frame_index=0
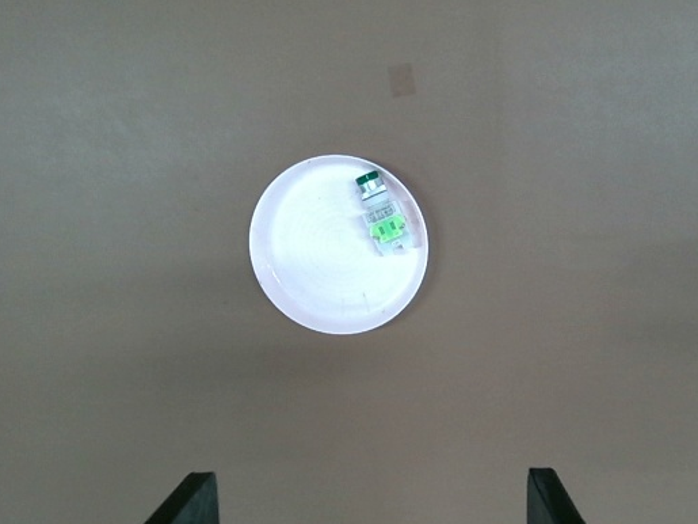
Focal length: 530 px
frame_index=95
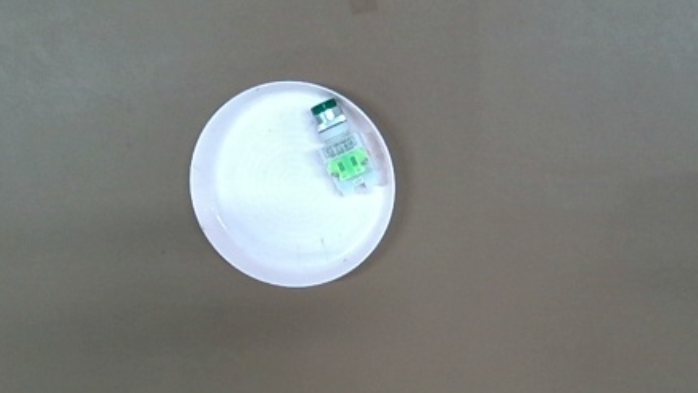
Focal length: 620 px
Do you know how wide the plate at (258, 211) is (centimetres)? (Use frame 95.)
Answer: 19cm
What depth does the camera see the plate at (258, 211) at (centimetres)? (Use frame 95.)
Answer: 57cm
